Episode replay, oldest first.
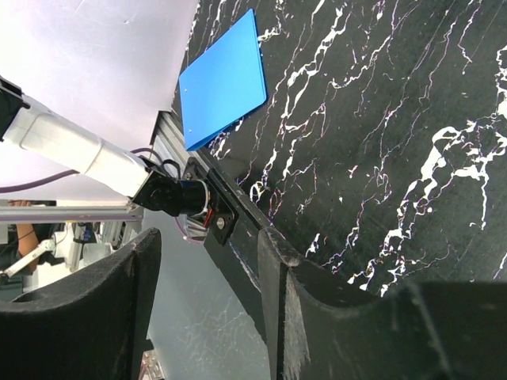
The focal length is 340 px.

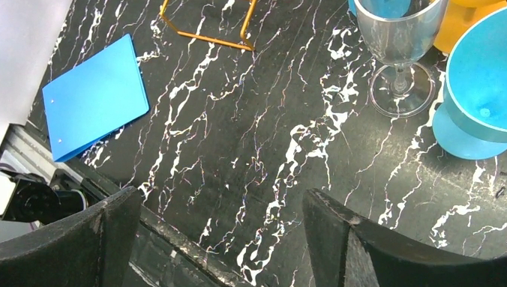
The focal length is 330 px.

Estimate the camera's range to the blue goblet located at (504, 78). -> 0.271 meters
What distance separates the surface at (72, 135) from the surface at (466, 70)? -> 0.595 meters
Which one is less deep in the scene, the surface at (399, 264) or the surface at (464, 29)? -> the surface at (399, 264)
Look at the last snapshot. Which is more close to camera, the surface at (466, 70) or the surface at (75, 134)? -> the surface at (466, 70)
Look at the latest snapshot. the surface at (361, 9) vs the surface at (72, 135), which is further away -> the surface at (72, 135)
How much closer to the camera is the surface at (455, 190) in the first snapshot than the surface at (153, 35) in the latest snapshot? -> 0.247 meters
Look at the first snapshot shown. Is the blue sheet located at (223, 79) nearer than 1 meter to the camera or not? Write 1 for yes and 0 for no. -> 1
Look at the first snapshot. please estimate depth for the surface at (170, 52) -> 0.738 meters
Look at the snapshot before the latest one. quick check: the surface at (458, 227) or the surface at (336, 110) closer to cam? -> the surface at (458, 227)
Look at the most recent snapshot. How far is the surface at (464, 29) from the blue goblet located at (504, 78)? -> 0.117 meters
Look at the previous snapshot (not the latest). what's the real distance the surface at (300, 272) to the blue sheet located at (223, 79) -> 0.540 meters
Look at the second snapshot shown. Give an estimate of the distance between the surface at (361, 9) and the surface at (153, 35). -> 0.439 meters
